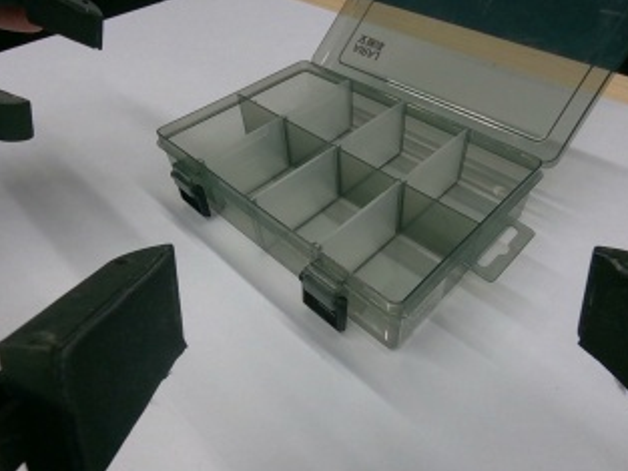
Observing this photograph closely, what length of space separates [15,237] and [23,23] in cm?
12.7

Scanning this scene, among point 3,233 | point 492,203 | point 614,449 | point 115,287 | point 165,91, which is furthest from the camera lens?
point 165,91

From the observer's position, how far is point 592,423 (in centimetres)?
17.5

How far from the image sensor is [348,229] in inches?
8.49

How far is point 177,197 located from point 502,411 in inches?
9.09

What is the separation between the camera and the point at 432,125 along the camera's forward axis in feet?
0.90

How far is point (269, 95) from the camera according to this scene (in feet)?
1.05

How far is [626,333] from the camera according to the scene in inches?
3.05

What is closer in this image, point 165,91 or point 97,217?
point 97,217

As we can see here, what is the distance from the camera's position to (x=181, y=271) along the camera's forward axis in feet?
0.83

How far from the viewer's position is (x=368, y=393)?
19.4cm

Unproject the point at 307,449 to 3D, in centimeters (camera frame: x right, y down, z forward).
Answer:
(-0.2, 8.9, 18.1)

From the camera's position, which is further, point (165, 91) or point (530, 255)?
point (165, 91)

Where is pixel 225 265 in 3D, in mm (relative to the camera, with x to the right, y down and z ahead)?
(-50, 17, 254)

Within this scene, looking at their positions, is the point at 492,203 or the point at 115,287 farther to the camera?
the point at 492,203

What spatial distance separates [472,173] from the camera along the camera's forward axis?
0.27 metres

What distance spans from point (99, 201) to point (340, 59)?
0.20 m

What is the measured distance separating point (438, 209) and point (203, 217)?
0.485 ft

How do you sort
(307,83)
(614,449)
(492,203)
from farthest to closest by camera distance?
(307,83)
(492,203)
(614,449)

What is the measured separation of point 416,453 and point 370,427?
2.1 cm

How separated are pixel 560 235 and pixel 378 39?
0.612 ft

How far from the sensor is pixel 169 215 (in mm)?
287

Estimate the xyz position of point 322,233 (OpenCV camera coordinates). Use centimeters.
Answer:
(0.5, -0.1, 26.3)
